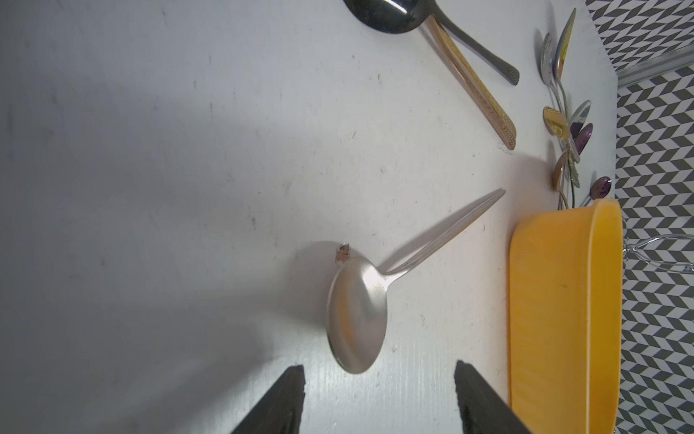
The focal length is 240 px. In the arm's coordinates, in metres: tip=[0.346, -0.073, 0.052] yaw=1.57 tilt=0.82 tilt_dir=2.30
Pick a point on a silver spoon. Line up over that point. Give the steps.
Silver spoon: at (358, 306)
Going straight down, the gripper lands at: (326, 342)
Error right in the image ≈ 0.015 m
Error up in the image ≈ 0.014 m
Image right, in the arm's axes = (cos(yaw), sin(yaw)) = (cos(1.57), sin(1.57)) = (0.001, 1.000)
Image up, in the arm's axes = (-sin(yaw), cos(yaw)) = (-1.000, 0.001)
Move = error right × image right + error up × image up = 0.015 × (0.001, 1.000) + 0.014 × (-1.000, 0.001) = (-0.014, 0.015) m
Target = tip + move = (0.346, -0.073) + (-0.014, 0.015) = (0.332, -0.058) m
Distance to move = √((-0.014)² + 0.015²) = 0.021 m
Lined up before moving (within 0.02 m)? 0.021 ≥ 0.02, so no
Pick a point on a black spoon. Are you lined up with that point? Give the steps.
Black spoon: at (386, 15)
Going straight down, the gripper lands at: (326, 342)
Error right in the image ≈ 0.032 m
Error up in the image ≈ 0.165 m
Image right, in the arm's axes = (cos(yaw), sin(yaw)) = (cos(1.57), sin(1.57)) = (0.001, 1.000)
Image up, in the arm's axes = (-sin(yaw), cos(yaw)) = (-1.000, 0.001)
Move = error right × image right + error up × image up = 0.032 × (0.001, 1.000) + 0.165 × (-1.000, 0.001) = (-0.165, 0.032) m
Target = tip + move = (0.346, -0.073) + (-0.165, 0.032) = (0.181, -0.041) m
Distance to move = √((-0.165)² + 0.032²) = 0.168 m
Lined up (within 0.02 m)? 0.168 ≥ 0.02, so no
